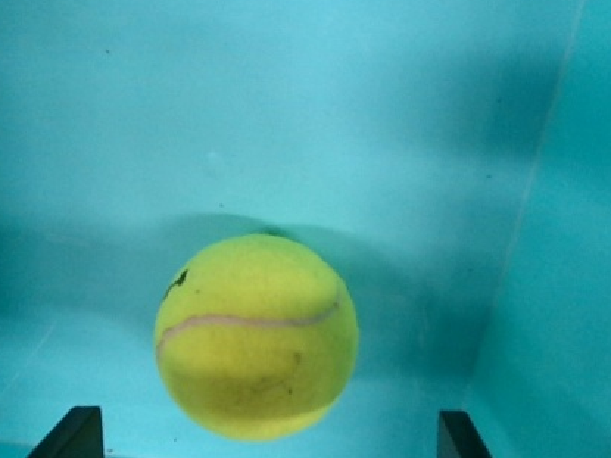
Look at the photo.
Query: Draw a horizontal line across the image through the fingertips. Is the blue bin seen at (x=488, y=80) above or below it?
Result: above
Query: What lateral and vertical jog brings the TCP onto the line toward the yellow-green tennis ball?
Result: 6 mm to the left and 27 mm up
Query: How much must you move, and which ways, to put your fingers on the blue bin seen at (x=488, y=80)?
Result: 66 mm to the right, 100 mm up and 27 mm forward
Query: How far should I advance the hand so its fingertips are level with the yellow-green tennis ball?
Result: 9 mm
